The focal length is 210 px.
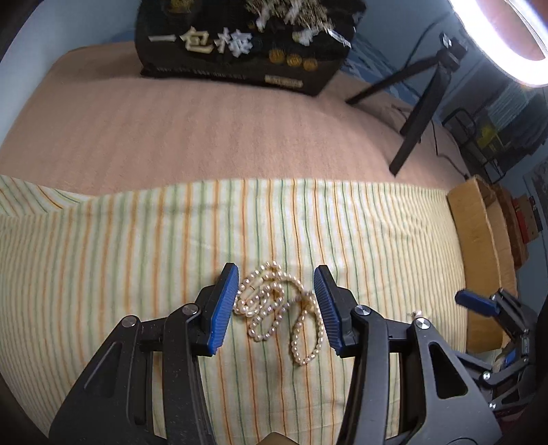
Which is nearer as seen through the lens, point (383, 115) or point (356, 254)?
point (356, 254)

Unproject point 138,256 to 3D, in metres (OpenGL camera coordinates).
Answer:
(-0.083, -0.024, -0.108)

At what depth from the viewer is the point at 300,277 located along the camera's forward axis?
5.34 inches

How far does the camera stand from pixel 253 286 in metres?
0.124

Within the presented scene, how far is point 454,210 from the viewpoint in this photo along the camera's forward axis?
236 millimetres

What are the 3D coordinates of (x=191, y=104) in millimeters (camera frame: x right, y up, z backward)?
(-81, 108, -174)

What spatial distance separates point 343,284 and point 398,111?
14.91 inches

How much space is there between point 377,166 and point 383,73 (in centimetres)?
54.1

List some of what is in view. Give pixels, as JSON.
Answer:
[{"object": "pearl necklace", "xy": [279, 308]}]

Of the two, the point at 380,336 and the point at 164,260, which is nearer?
the point at 380,336

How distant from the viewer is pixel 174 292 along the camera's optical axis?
0.352 feet

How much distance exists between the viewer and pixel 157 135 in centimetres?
14.8

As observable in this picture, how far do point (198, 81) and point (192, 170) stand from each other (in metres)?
0.128

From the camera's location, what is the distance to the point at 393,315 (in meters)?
0.144

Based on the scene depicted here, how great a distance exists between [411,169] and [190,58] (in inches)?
12.49

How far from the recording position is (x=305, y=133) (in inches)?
7.96

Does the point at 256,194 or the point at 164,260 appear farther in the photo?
the point at 256,194

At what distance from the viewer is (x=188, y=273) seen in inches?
4.52
